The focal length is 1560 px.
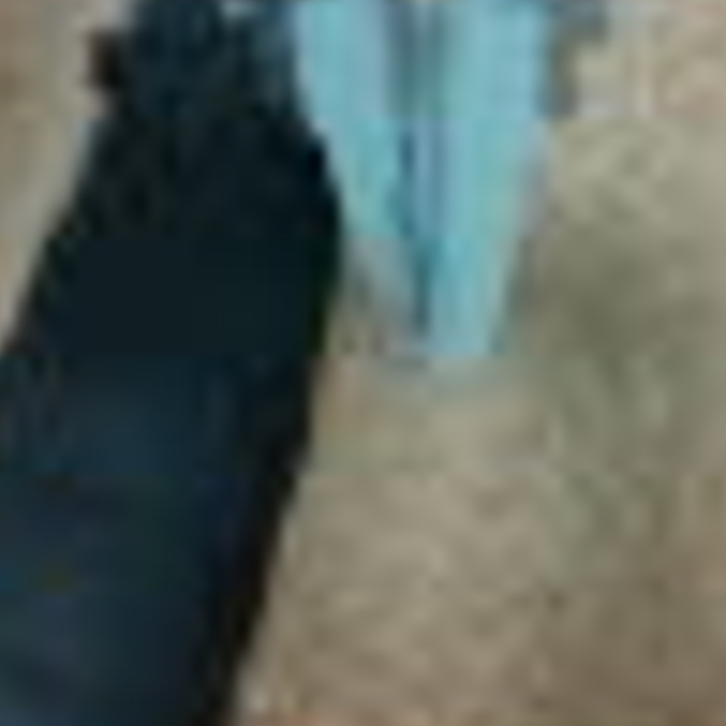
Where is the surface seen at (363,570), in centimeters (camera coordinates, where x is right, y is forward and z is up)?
(0.0, 31.4, -4.1)

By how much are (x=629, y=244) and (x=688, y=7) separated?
7.9cm

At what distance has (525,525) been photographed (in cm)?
31.4

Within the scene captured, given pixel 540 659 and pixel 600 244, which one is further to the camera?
pixel 600 244

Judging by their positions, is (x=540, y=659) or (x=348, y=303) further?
(x=348, y=303)

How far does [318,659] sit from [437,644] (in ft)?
0.075

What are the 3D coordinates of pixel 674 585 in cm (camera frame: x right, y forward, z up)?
(6.0, 30.2, -4.3)

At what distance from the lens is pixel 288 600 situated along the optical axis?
1.027ft

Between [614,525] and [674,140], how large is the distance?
0.344 feet

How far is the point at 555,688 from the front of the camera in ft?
0.964

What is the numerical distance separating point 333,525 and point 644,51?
149 mm

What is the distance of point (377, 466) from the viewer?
1.076ft

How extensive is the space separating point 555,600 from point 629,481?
0.030 meters

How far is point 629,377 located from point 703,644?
62mm

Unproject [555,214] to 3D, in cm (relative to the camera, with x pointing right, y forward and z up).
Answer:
(4.5, 35.9, 3.5)

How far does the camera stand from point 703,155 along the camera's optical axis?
0.362m

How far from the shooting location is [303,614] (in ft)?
1.019

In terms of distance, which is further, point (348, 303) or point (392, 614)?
point (348, 303)

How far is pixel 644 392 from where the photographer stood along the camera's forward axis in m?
0.328

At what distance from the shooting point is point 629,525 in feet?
1.019

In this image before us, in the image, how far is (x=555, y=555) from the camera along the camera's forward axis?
0.310m
